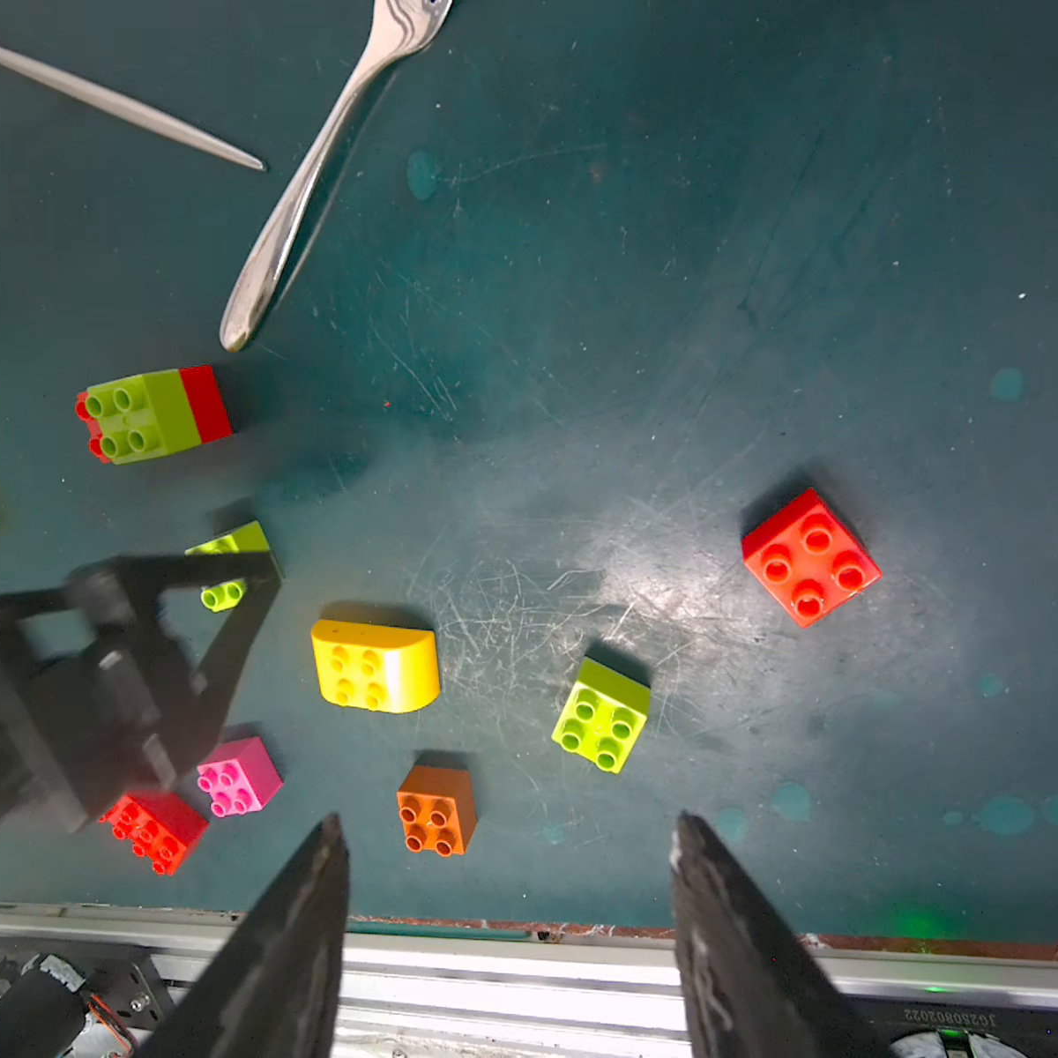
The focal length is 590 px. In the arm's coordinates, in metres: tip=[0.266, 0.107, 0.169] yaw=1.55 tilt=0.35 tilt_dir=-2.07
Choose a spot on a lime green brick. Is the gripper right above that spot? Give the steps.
Lime green brick: at (607, 711)
Where the gripper would land: (619, 537)
Offset right in the picture ≈ 0.002 m
Offset up in the picture ≈ -0.065 m
Picture right, in the arm's axes = (cos(yaw), sin(yaw)) = (cos(1.55), sin(1.55)) = (0.021, 1.000)
Picture up, in the arm's axes = (-sin(yaw), cos(yaw)) = (-1.000, 0.021)
Move = offset right × picture right + offset up × picture up = 0.002 × (0.021, 1.000) + (-0.065) × (-1.000, 0.021) = (0.065, 0.001) m
Target = tip + move = (0.266, 0.107) + (0.065, 0.001) = (0.331, 0.108) m
Length of the move = √(0.065² + 0.001²) = 0.065 m
Lined up (within 0.02 m)? 0.065 ≥ 0.02, so no
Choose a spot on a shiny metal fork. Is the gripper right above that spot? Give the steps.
Shiny metal fork: at (271, 248)
Where the gripper would land: (619, 537)
Offset right in the picture ≈ -0.147 m
Offset up in the picture ≈ 0.103 m
Picture right, in the arm's axes = (cos(yaw), sin(yaw)) = (cos(1.55), sin(1.55)) = (0.021, 1.000)
Picture up, in the arm's axes = (-sin(yaw), cos(yaw)) = (-1.000, 0.021)
Move = offset right × picture right + offset up × picture up = -0.147 × (0.021, 1.000) + 0.103 × (-1.000, 0.021) = (-0.106, -0.145) m
Target = tip + move = (0.266, 0.107) + (-0.106, -0.145) = (0.160, -0.038) m
Length of the move = √((-0.106)² + (-0.145)²) = 0.180 m
Lined up (within 0.02 m)? 0.180 ≥ 0.02, so no
